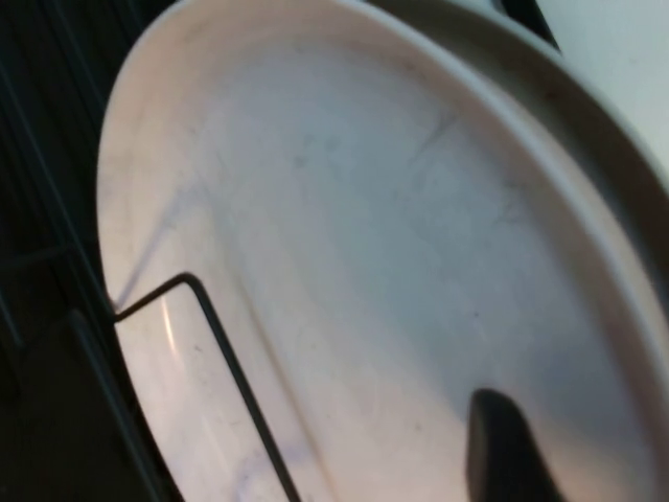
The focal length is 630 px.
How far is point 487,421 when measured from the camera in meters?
0.101

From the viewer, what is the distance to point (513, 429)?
0.095m
